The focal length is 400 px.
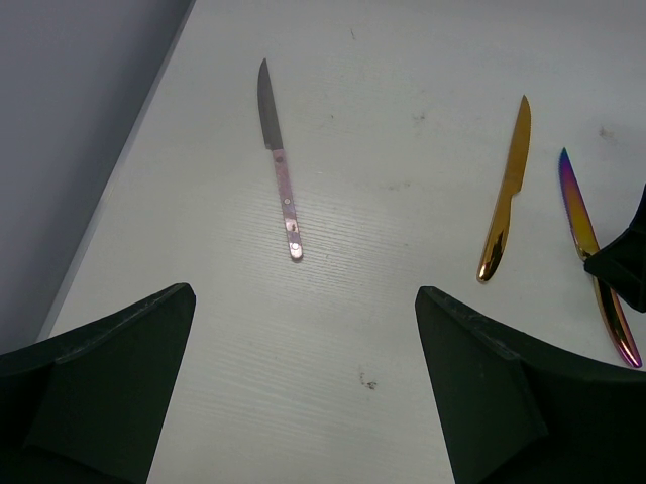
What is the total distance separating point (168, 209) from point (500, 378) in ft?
1.174

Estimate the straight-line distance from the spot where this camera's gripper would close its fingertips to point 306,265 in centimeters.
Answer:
21.4

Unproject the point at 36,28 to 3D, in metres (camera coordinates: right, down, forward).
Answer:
(-0.228, -0.177, 0.315)

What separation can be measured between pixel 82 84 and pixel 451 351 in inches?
16.33

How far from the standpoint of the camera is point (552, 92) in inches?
16.59

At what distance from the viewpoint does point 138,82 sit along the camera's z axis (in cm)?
44.0

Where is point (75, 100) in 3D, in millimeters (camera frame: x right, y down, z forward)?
(-230, -140, 368)

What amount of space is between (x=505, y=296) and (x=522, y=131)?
0.178m

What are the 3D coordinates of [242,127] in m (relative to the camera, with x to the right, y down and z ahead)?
(-0.079, -0.126, 0.408)

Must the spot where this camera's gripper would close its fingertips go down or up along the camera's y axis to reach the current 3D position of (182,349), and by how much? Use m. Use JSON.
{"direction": "down", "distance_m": 0.019}

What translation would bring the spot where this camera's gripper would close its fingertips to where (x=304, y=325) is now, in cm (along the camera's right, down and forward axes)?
(-0.8, 5.0, 19.7)

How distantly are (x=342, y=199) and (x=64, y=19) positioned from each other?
29.0cm

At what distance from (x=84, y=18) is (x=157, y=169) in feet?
0.484

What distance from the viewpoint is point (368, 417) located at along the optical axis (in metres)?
0.324

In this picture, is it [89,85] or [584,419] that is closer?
[584,419]

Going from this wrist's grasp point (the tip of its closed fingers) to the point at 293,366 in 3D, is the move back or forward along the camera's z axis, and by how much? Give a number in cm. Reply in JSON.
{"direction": "forward", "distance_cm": 18.7}

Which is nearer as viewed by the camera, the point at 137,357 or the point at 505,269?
the point at 137,357

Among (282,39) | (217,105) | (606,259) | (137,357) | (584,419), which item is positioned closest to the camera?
(584,419)

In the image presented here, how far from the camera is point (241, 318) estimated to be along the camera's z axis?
0.349 m

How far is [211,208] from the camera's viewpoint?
381 millimetres

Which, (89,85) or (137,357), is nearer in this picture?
(137,357)

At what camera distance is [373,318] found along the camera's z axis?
0.349m

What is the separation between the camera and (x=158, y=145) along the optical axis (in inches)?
15.85

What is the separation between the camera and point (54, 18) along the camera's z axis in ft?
1.073

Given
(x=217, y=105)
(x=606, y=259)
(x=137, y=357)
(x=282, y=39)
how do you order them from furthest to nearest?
(x=282, y=39)
(x=217, y=105)
(x=606, y=259)
(x=137, y=357)

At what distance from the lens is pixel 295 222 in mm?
375

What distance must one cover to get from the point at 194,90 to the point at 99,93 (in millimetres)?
93
